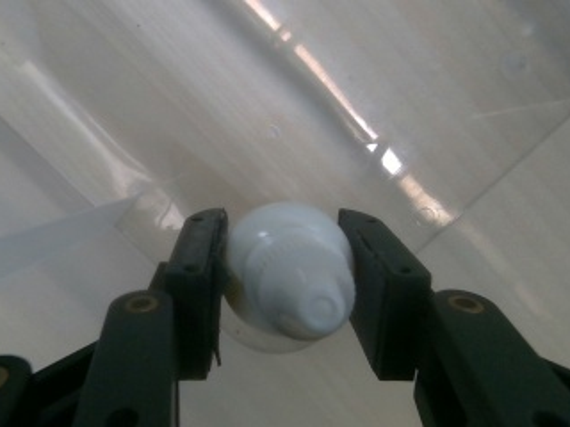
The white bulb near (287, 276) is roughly 27 millimetres across.
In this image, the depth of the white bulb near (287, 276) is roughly 74 millimetres.
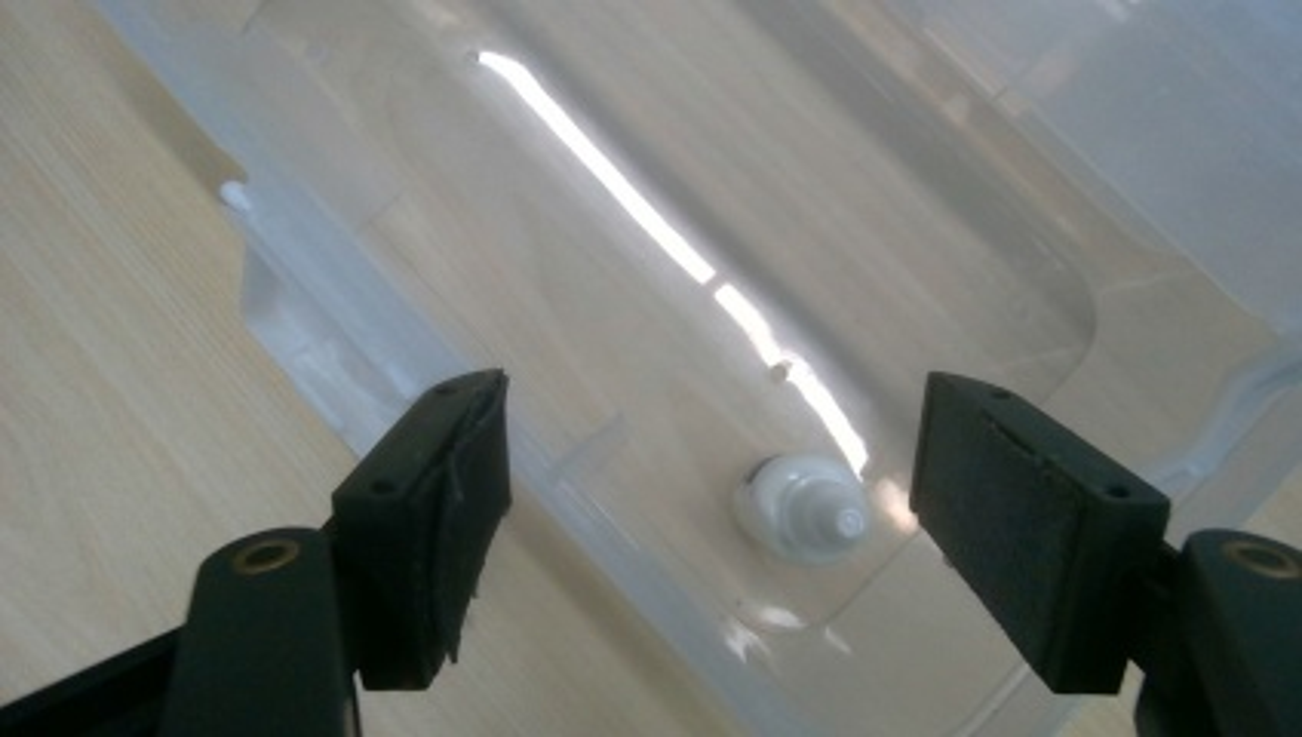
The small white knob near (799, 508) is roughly 43 millimetres across.
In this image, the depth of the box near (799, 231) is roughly 244 millimetres.
